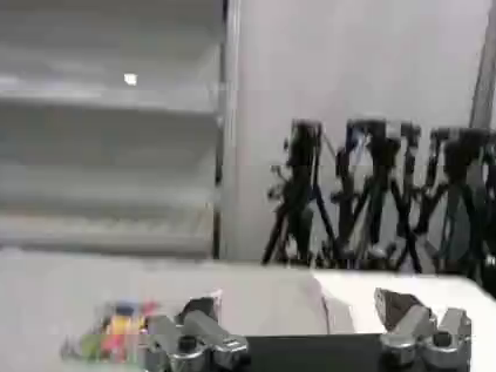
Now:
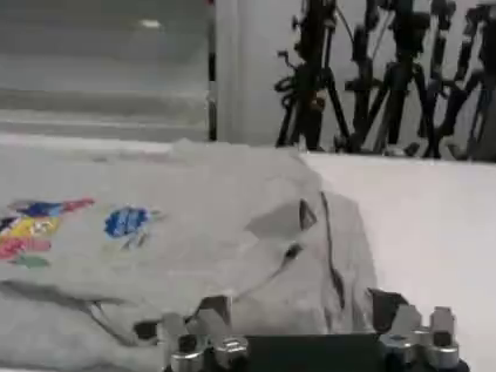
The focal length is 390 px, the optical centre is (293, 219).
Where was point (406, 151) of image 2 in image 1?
[386, 251]
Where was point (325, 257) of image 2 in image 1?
out of view
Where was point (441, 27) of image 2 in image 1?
[410, 146]
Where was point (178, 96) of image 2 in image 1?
[180, 201]
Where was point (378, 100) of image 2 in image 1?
[359, 207]
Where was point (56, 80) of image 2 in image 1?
[69, 187]
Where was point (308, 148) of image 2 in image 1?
[300, 251]
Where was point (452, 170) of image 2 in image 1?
[424, 285]
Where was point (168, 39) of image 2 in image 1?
[177, 150]
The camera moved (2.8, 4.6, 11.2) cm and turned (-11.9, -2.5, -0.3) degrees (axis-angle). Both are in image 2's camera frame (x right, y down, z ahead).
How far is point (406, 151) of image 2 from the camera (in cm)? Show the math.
Same point in image 1: (386, 251)
Lens distortion: small
With the camera's turn undone = (386, 251) rotated by (11.9, 2.5, 0.3) degrees = (405, 170)
Shift in y = 170 − 151 = 19 px
Pixels from centre = 170 − 219 = -49 px
Depth = (focal length × move down − pixels from centre × move ahead) / shift = (390 × 4.6 − (-49) × 11.2) / 19 = (1794 − (-548.8)) / 19 = 2342.8 / 19 = 123.3 cm
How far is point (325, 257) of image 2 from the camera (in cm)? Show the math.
Same point in image 1: out of view, so can't triangulate
Depth by eye ≈ 30.3 cm
